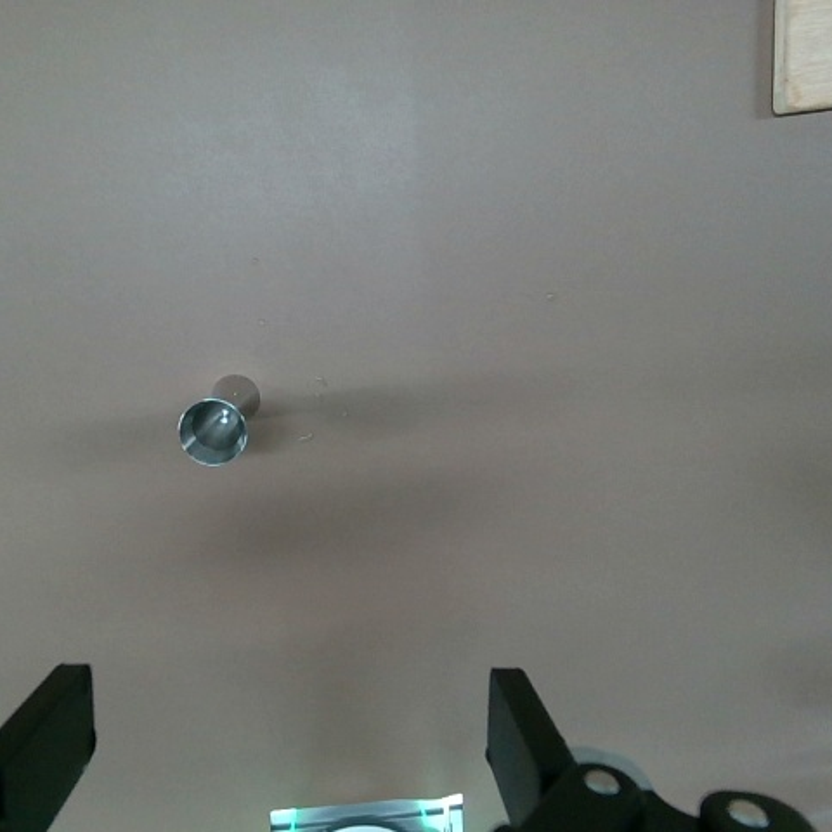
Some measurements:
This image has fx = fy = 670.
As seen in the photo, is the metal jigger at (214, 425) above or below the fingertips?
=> above
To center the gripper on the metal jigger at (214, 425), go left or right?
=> left
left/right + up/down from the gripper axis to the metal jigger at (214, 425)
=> left: 7.9 centimeters, up: 3.2 centimeters
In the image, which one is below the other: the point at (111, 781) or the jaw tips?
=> the point at (111, 781)
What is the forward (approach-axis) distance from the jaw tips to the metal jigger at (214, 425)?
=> 32.6 centimeters
